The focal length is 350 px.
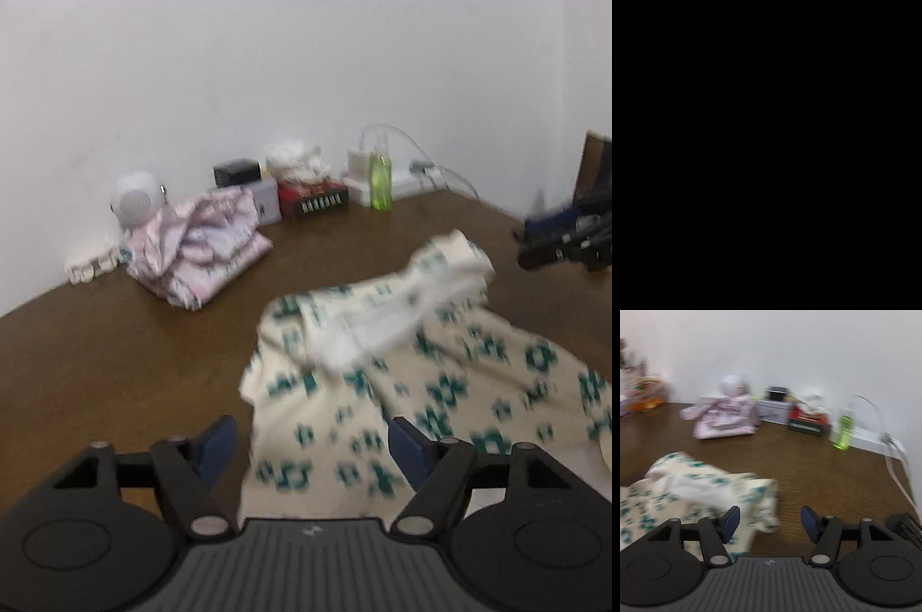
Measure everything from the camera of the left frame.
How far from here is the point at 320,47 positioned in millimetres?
459

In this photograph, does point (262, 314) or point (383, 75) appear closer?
point (262, 314)

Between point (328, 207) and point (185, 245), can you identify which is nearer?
point (185, 245)

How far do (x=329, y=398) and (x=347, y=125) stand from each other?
48.6 cm

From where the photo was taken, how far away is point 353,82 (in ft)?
1.683

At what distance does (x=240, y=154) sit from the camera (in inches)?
20.06

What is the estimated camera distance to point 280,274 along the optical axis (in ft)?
1.420

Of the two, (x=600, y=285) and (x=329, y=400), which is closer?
(x=329, y=400)

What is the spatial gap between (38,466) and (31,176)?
0.396 metres

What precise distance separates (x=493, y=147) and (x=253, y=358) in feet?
2.548

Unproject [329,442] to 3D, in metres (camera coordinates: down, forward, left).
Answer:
(0.098, 0.241, -0.018)

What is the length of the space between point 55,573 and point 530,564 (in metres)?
0.082

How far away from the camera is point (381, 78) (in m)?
0.527

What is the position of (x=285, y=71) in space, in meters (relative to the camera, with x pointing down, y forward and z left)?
(-0.371, 0.465, 0.033)

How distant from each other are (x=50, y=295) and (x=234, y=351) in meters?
0.392

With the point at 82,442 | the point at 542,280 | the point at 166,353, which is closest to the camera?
the point at 82,442

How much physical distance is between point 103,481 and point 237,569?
4.4 cm

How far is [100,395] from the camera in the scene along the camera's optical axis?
293 millimetres

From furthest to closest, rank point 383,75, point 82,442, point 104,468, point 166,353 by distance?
point 383,75, point 166,353, point 82,442, point 104,468

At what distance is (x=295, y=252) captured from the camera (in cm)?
47.4

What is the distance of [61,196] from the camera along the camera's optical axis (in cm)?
40.9

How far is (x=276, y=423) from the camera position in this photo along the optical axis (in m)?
0.257

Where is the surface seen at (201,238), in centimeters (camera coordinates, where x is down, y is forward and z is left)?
(-7.8, 38.3, 11.8)
